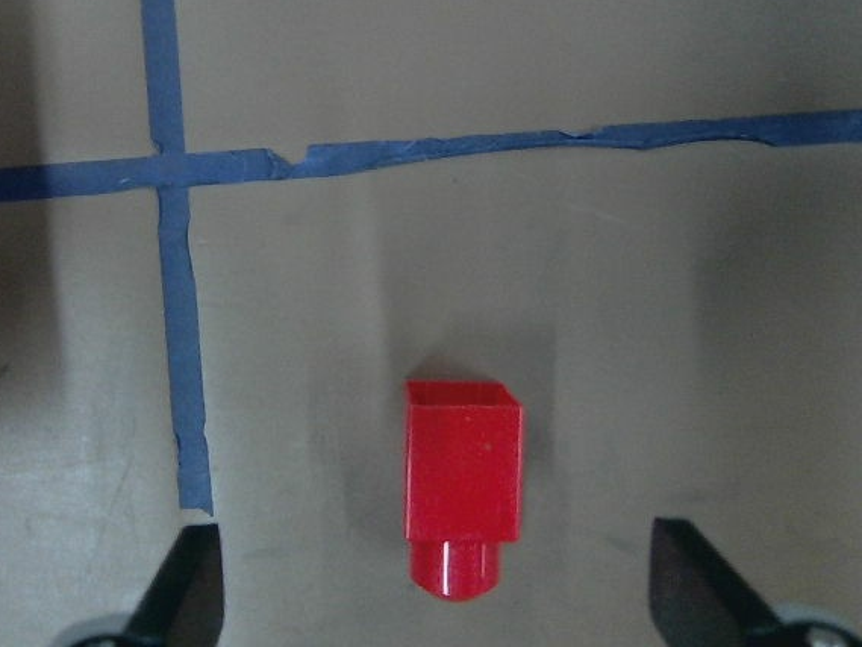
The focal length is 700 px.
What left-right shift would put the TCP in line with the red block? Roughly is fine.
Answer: 9mm to the right.
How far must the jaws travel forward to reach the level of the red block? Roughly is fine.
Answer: 26mm.
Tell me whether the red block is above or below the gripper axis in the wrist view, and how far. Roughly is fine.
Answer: 12mm up.
